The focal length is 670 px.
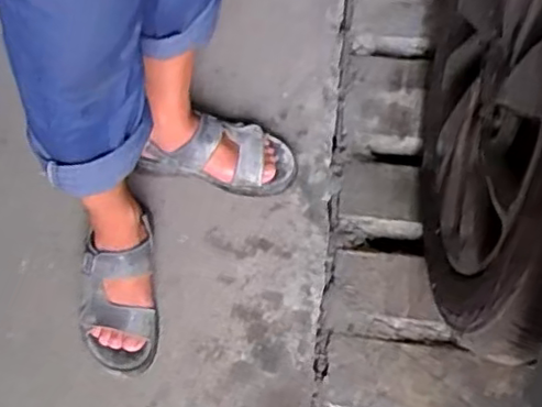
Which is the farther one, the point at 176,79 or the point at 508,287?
the point at 176,79

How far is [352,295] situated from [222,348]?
0.676 ft

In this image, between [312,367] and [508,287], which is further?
[312,367]

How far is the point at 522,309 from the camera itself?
0.596 m

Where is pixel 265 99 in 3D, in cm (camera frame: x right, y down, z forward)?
(-1.1, -16.5, 110.8)

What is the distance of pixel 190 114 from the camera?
956mm

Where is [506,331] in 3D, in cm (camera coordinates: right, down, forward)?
(21.1, 11.7, 63.3)

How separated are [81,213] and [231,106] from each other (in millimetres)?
288

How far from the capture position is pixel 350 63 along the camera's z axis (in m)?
1.220

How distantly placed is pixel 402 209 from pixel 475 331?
0.369 meters

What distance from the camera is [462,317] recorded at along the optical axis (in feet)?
2.396

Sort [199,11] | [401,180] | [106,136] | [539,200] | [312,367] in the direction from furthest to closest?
[401,180], [312,367], [199,11], [106,136], [539,200]

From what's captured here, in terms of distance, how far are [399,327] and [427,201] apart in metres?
0.187

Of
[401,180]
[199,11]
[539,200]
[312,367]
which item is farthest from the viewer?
[401,180]

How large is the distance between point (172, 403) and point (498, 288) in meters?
0.445

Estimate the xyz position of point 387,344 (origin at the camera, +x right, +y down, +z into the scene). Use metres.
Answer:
(0.158, 0.194, 0.936)

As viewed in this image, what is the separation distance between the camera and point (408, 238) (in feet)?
3.495

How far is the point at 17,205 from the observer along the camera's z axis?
1.044 metres

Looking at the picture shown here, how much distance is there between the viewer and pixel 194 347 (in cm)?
89.8

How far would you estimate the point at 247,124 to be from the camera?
1.031 meters

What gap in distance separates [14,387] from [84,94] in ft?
1.564

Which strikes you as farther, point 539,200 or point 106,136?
point 106,136

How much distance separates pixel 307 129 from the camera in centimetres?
110.2
